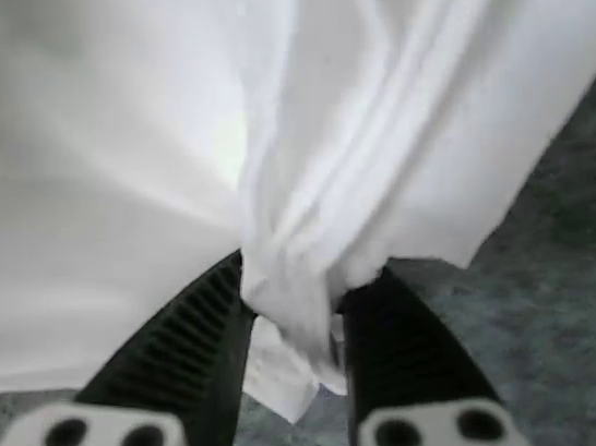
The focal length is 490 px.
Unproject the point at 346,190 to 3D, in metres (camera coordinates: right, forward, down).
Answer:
(0.010, 0.104, -0.007)

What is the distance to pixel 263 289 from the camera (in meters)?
0.115

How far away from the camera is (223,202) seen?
0.111m

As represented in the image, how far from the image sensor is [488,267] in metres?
0.115

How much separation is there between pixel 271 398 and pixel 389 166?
0.295 feet

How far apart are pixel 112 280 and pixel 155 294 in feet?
0.038

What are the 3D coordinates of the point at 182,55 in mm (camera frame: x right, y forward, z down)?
(-22, 92, -31)

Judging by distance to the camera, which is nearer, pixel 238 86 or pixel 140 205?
pixel 238 86

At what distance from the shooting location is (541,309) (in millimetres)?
121

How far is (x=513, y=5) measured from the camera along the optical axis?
79mm

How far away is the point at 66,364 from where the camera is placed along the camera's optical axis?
0.152 m

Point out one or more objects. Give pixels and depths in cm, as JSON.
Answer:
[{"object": "white shirt", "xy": [120, 143], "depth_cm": 10.6}]

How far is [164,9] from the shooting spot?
3.42 inches

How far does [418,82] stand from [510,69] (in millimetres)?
16

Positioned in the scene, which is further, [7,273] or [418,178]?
[7,273]

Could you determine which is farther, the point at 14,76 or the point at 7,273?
the point at 7,273

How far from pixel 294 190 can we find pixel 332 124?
0.057 ft

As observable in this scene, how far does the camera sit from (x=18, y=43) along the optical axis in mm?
94
